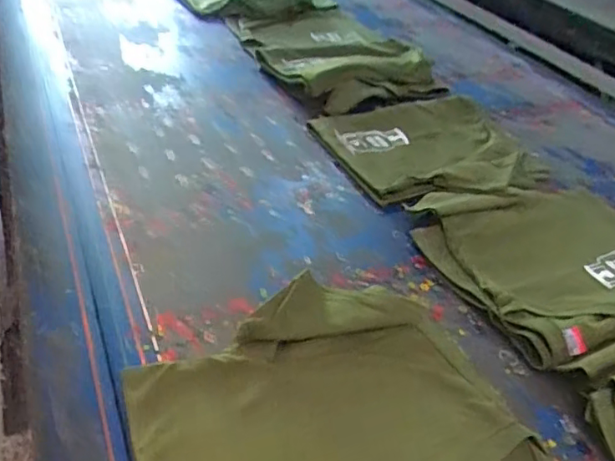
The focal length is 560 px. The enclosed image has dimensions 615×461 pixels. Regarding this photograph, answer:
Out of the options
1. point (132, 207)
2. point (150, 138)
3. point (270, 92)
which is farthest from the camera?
point (270, 92)

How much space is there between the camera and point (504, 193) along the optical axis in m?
0.82

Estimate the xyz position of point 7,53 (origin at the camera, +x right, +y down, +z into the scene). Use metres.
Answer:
(-0.625, -0.369, 1.156)

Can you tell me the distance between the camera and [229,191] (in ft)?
2.73

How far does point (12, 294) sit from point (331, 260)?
392mm

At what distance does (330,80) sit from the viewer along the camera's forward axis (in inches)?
40.31

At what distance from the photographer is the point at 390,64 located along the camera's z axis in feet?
3.67

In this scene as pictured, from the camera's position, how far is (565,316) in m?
0.64

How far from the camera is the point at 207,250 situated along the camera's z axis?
0.72 m

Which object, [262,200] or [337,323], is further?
[262,200]

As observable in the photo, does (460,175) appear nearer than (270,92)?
Yes

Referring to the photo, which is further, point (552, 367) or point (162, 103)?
point (162, 103)

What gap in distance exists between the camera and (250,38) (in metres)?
1.27

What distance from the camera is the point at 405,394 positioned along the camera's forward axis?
0.56 m

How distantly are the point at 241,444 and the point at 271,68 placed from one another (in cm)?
78.9

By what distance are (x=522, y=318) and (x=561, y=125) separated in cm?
65.2

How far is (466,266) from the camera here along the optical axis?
0.71m

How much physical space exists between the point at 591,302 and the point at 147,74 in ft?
2.81

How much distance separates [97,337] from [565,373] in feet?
1.64

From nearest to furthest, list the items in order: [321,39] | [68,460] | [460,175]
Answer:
[68,460]
[460,175]
[321,39]

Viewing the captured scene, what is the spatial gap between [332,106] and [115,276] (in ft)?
1.73

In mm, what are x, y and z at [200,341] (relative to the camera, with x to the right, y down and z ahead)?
(-114, 118, 593)

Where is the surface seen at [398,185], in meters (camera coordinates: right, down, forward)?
(0.138, -0.067, 0.837)
